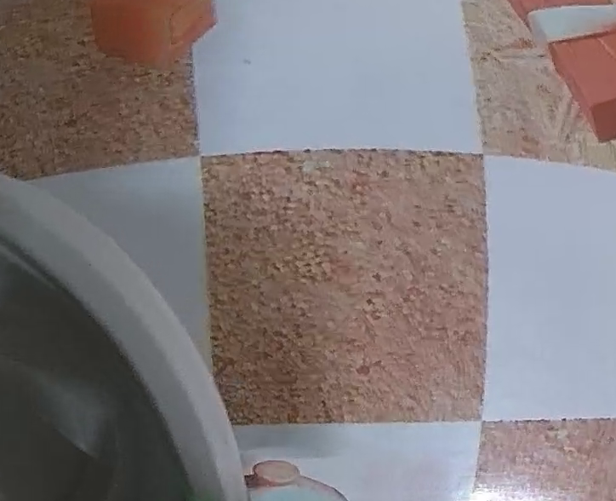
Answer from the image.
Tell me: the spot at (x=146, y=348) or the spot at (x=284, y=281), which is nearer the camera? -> The spot at (x=146, y=348), I think.
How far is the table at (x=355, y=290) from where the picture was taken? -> Depth: 12.8 cm.
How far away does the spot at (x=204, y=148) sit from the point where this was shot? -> I'd estimate 12.5 cm.
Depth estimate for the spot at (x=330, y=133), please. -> Roughly 12.6 cm from the viewpoint.
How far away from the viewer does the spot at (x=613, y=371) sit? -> Depth: 13.1 cm.
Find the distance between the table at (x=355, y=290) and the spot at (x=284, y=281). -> Approximately 1.7 cm.
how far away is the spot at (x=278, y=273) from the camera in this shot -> Close to 12.7 cm.
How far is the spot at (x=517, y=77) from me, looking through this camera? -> Roughly 12.7 cm.
